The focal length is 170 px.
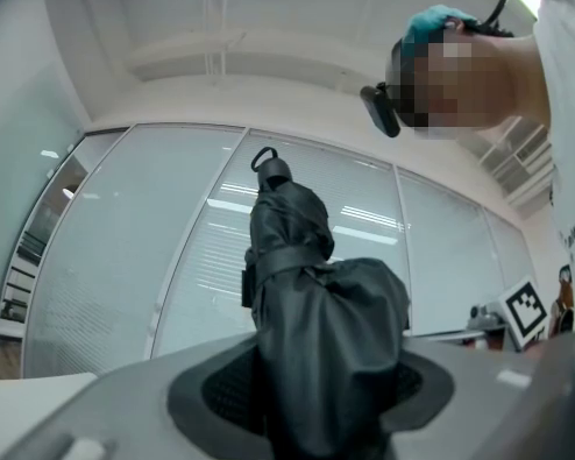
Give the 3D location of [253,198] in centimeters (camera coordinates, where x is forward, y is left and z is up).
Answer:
(90.0, 17.7, 16.3)

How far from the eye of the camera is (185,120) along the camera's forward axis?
4.241 ft

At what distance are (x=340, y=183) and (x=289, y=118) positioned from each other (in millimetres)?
820

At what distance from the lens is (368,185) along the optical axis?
3.543ft

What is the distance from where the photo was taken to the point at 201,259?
71.1cm

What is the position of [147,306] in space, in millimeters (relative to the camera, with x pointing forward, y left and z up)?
(579, 579, -298)

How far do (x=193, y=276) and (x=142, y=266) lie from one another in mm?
266

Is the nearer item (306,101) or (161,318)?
(161,318)

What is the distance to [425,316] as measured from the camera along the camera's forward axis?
2.230ft

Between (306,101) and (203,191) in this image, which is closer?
(203,191)

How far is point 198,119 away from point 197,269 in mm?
1318

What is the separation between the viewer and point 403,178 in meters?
1.194

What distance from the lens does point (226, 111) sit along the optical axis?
139.2 centimetres

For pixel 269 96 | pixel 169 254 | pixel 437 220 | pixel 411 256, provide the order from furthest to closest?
1. pixel 269 96
2. pixel 437 220
3. pixel 411 256
4. pixel 169 254

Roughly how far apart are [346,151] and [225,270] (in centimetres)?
116.4

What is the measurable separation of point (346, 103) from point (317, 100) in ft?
1.184

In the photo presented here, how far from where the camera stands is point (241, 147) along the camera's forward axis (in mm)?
1114

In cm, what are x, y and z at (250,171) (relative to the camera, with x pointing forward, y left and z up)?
(100.1, 21.4, 33.9)

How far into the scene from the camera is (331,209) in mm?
934

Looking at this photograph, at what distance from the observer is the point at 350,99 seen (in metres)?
1.800

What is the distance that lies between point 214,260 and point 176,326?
30.8 centimetres

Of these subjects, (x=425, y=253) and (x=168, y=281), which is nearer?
(x=168, y=281)

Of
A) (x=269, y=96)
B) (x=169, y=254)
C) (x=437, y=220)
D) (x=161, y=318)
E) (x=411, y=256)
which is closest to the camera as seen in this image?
(x=161, y=318)
